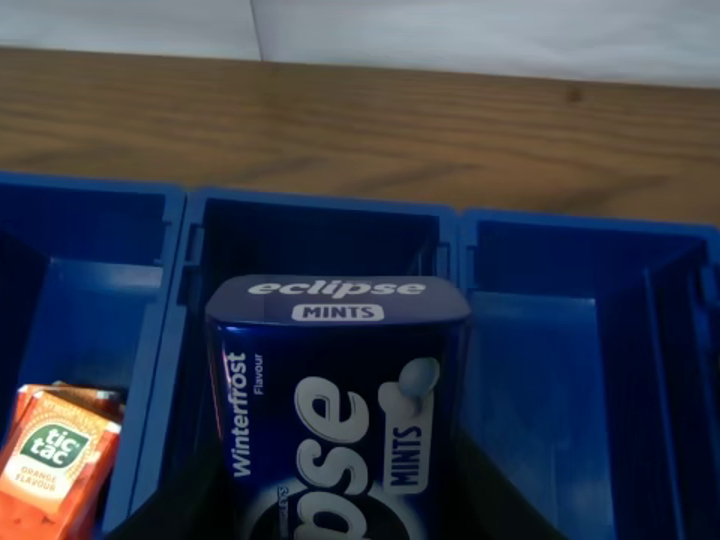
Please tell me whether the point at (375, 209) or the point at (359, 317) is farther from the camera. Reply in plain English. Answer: Farther: the point at (375, 209)
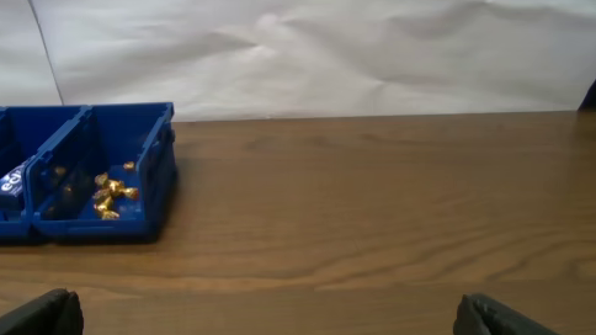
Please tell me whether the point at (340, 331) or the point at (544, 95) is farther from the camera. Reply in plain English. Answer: Farther: the point at (544, 95)
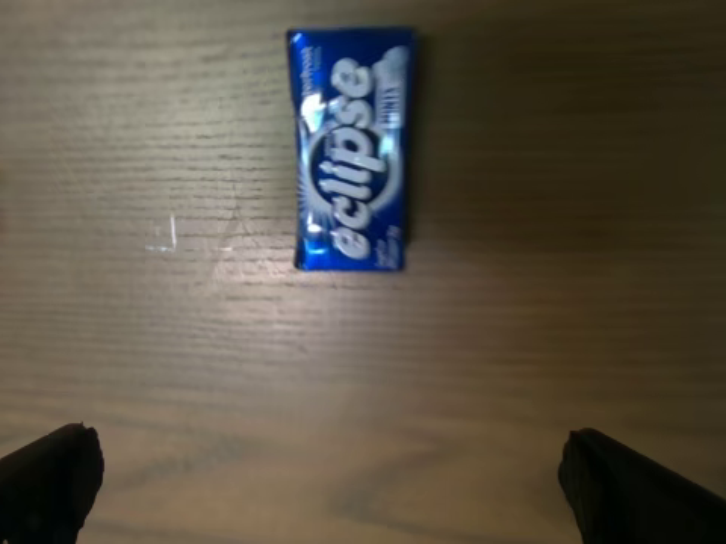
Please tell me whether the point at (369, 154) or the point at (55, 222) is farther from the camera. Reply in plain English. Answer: Farther: the point at (55, 222)
